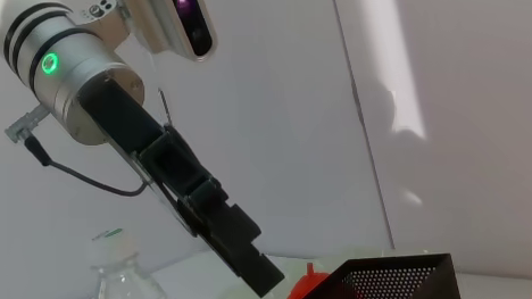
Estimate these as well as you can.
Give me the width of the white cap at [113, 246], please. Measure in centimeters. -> Close to 2.1 cm.
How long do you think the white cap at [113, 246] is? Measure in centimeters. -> It measures roughly 3.0 cm.
